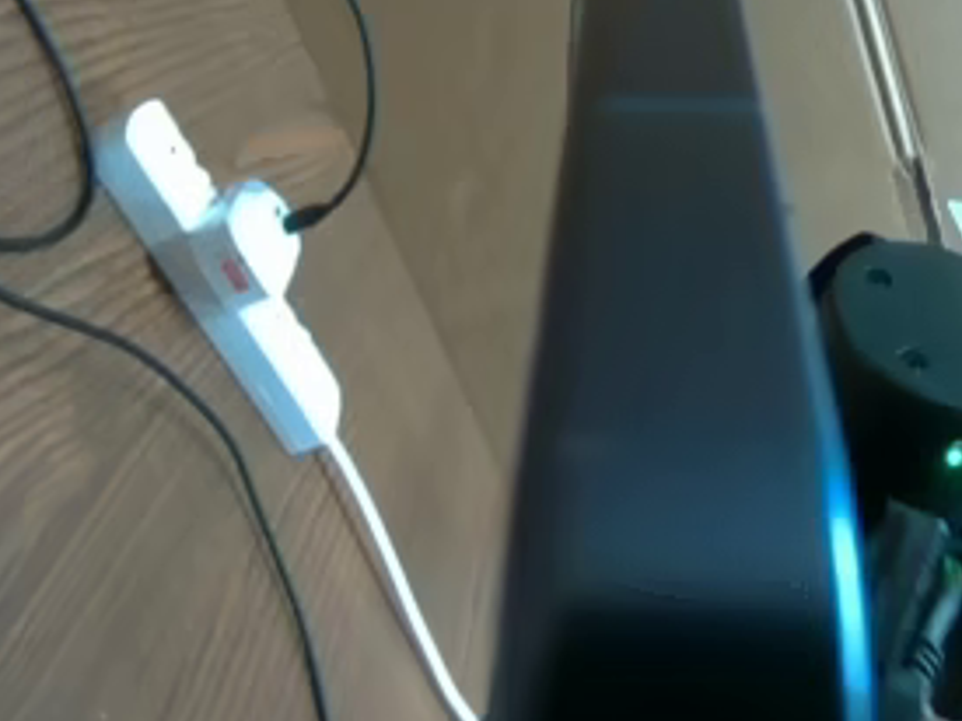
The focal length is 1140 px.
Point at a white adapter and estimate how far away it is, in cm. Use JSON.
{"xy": [222, 246], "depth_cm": 55.5}
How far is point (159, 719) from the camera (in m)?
0.451
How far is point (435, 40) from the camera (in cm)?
92.6
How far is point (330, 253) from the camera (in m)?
0.811
